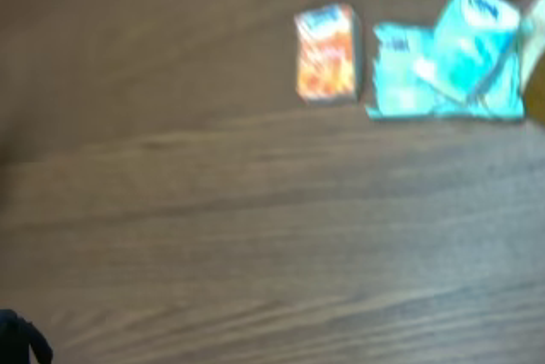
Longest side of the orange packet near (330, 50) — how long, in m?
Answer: 0.082 m.
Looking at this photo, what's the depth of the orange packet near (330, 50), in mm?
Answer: 464 mm.
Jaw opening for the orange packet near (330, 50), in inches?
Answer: 2.1 in.
